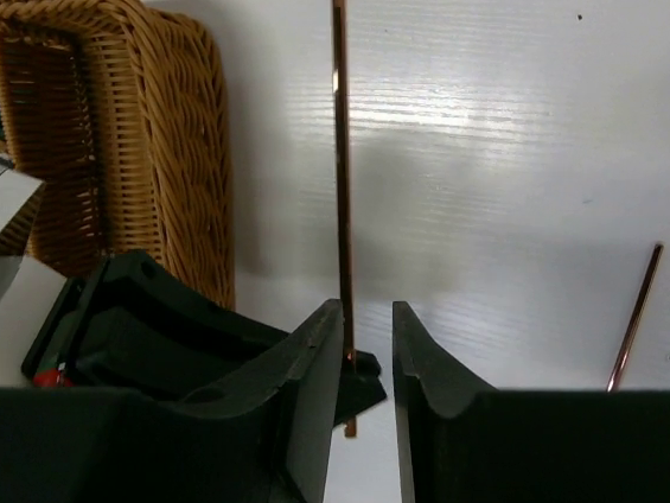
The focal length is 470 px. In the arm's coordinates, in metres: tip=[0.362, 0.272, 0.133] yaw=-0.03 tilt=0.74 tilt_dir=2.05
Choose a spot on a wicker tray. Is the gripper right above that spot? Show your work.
Wicker tray: pixel (108, 82)
Spot straight below the gripper: (461, 240)
Gap right in the picture: about -0.244 m
Gap up in the picture: about 0.090 m
Picture right, in the arm's axes = (cos(yaw), sin(yaw)) = (cos(-0.03), sin(-0.03)) = (1.000, -0.030)
Picture up, in the arm's axes = (-sin(yaw), cos(yaw)) = (0.030, 1.000)
Move = gap right * picture right + gap up * picture up = -0.244 * (1.000, -0.030) + 0.090 * (0.030, 1.000) = (-0.241, 0.097) m
Goal = tip + move = (0.362, 0.272) + (-0.241, 0.097) = (0.121, 0.369) m
Length of the move = sqrt((-0.241)^2 + 0.097^2) = 0.260 m
Lined up (within 0.02 m)? 0.260 >= 0.02, so no
